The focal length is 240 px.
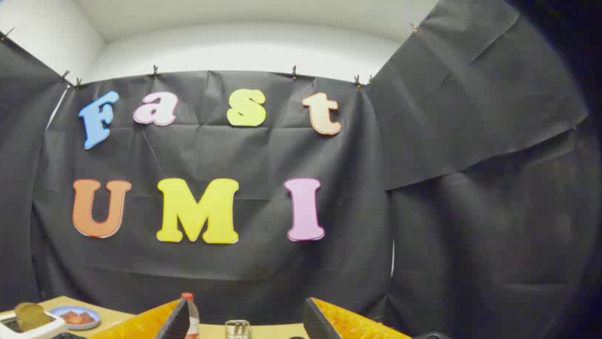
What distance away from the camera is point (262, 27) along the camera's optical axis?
5.290ft

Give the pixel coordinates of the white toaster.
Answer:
[22, 334]

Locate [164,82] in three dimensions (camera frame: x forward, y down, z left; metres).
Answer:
(1.086, -0.595, 0.727)

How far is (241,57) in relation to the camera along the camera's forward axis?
141.9 cm

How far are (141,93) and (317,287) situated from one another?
4.767 feet

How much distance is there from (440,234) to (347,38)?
73.27 inches

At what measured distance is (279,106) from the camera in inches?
47.01

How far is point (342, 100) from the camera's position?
1294 mm

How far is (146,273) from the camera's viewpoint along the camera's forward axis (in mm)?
727

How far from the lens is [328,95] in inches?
50.91

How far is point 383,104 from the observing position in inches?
46.99

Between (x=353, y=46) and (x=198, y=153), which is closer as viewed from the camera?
(x=198, y=153)

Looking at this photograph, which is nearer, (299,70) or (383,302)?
(383,302)

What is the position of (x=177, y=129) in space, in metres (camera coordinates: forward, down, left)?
(1.003, -0.235, 0.576)

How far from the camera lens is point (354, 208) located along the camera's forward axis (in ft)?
3.46

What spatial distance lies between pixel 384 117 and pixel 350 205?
563mm

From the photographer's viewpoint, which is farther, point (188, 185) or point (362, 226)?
point (362, 226)

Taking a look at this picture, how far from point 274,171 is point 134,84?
3.299 feet
